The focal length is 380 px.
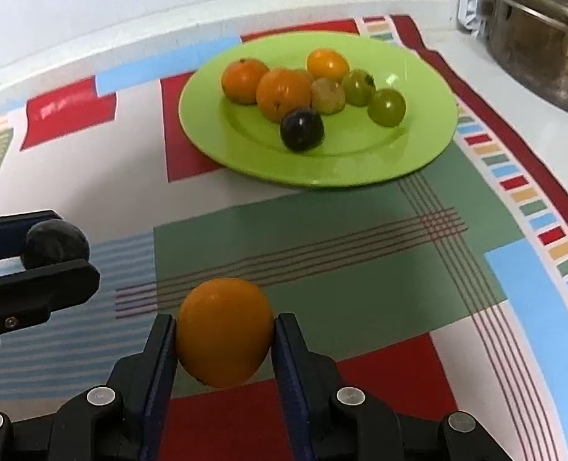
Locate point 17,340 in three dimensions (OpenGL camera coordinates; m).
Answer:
(-0.155, -0.068, -0.177)

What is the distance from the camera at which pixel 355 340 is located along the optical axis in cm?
17.8

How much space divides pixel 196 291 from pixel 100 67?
0.331 meters

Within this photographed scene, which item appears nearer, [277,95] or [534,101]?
[277,95]

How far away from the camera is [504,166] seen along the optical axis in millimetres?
248

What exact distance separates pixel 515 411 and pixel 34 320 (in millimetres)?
211

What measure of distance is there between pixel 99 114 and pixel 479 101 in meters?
0.356

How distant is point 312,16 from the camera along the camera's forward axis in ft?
1.173

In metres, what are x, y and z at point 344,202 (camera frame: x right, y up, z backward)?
(0.038, 0.017, -0.233)

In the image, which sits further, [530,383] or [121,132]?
[121,132]

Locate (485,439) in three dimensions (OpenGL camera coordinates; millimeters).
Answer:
(46, -45, -65)

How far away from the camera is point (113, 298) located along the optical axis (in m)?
0.196

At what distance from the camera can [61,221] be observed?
4.93 inches

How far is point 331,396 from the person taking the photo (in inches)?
3.19

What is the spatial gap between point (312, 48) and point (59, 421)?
358mm

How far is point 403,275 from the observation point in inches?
7.84

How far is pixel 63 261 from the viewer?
119mm

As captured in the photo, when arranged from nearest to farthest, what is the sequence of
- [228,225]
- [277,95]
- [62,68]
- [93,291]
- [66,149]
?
[93,291] → [228,225] → [277,95] → [66,149] → [62,68]

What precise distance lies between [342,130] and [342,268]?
114 millimetres

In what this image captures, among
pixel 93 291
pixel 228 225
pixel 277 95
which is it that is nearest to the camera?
pixel 93 291

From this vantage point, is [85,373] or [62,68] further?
[62,68]

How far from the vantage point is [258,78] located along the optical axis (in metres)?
0.273

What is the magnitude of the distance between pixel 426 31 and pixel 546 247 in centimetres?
31.4
